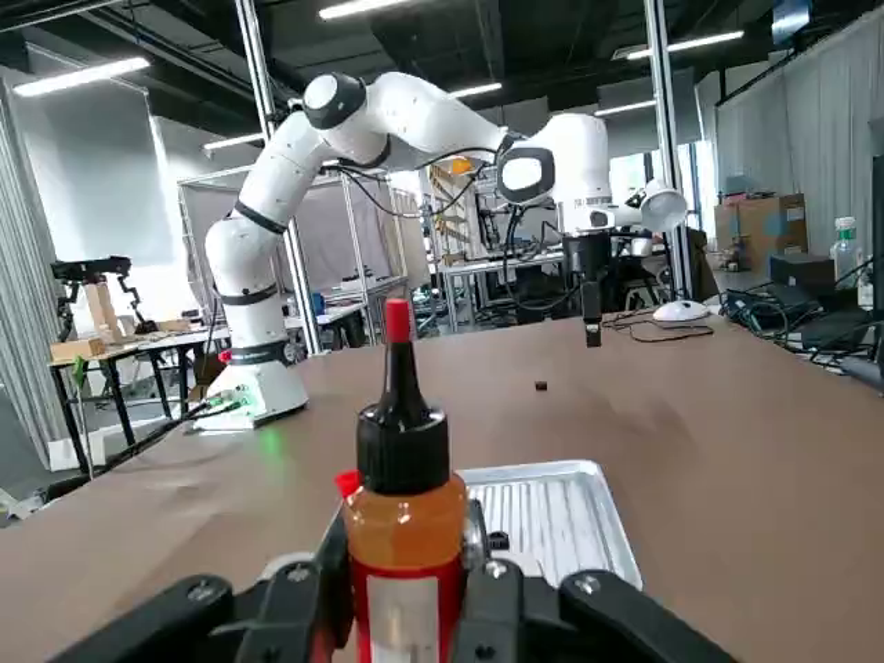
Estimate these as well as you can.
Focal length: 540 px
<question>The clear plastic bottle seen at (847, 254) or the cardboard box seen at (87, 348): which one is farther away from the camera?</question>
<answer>cardboard box</answer>
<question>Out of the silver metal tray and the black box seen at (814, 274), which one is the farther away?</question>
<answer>black box</answer>
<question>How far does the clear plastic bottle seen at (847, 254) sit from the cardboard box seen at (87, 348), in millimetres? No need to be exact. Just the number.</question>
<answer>3358</answer>
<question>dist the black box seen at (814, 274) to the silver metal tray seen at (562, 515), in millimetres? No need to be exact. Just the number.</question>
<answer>1065</answer>
